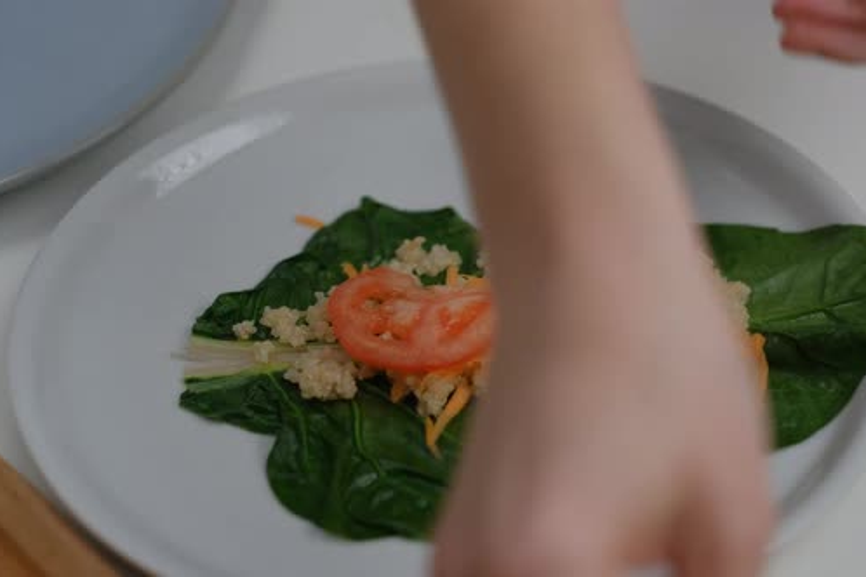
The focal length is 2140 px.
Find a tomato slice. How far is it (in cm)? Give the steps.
Position in the image: (409, 322)
Opposite edges: (329, 311), (491, 332)
Apparent size = √((491 − 329)² + (332 − 311)²) = 163 px
True size ≈ 4.8 cm
Distance from the camera = focal length × true size ÷ apparent size = 2140 × 4.8 ÷ 163 = 63.0 cm
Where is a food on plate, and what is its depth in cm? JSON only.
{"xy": [425, 350], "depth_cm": 62.6}
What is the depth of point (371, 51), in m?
0.805
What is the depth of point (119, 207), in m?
0.694
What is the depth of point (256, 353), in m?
0.653
